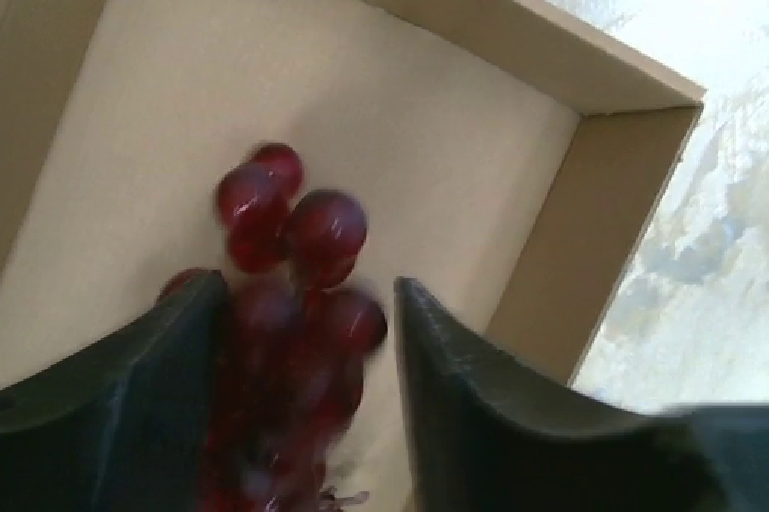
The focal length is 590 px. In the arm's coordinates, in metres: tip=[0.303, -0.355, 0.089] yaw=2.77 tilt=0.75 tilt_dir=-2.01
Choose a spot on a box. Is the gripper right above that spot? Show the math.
Box: pixel (206, 8)
Where the gripper would land: (305, 276)
Gap right in the picture ≈ -0.034 m
Gap up in the picture ≈ 0.082 m
Picture right, in the arm's axes = (cos(yaw), sin(yaw)) = (cos(2.77), sin(2.77)) = (-0.932, 0.363)
Picture up, in the arm's axes = (-sin(yaw), cos(yaw)) = (-0.363, -0.932)
Move = gap right × picture right + gap up × picture up = -0.034 × (-0.932, 0.363) + 0.082 × (-0.363, -0.932) = (0.002, -0.089) m
Target = tip + move = (0.303, -0.355) + (0.002, -0.089) = (0.305, -0.444) m
Length of the move = √(0.002² + (-0.089)²) = 0.089 m
Lined up (within 0.02 m)? 0.089 ≥ 0.02, so no
